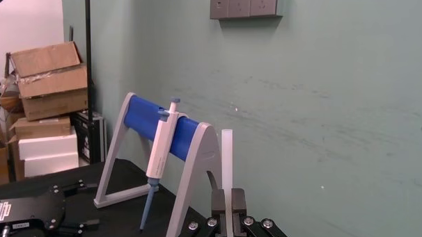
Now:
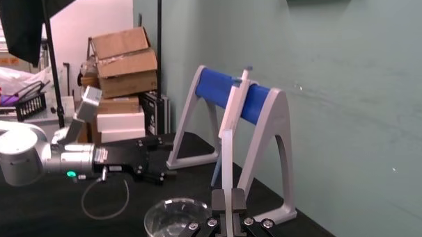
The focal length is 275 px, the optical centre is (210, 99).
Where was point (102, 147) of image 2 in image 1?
[3, 201]
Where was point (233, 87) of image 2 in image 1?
[160, 121]
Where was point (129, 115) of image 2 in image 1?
[58, 139]
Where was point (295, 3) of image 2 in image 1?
[228, 26]
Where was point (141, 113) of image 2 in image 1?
[73, 135]
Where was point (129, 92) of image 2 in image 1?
[59, 113]
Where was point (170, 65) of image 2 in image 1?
[104, 83]
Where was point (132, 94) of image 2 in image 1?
[62, 114]
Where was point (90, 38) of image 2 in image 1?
[8, 54]
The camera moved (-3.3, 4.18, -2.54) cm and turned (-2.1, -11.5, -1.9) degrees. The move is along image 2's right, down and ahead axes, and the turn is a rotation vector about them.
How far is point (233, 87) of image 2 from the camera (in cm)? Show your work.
Same point in image 1: (160, 121)
Lens distortion: small
Corrected for the turn = (160, 121) rotated by (2.1, 11.5, 1.9) degrees = (215, 110)
Parallax in y = 110 - 87 = 23 px
Pixels from centre = 110 - 99 = 11 px
Depth = (focal length × move down - pixels from centre × move ahead) / parallax = (275 × 4.18 - 11 × (-2.54)) / 23 = (1149.5 - (-27.94)) / 23 = 1177.44 / 23 = 51.2 cm
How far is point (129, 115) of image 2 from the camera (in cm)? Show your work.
Same point in image 1: (58, 139)
Lens distortion: small
Corrected for the turn = (58, 139) rotated by (2.1, 11.5, 1.9) degrees = (123, 122)
Parallax in y = 122 - 115 = 7 px, too small to triangulate
Estimated depth ≈ 181.1 cm
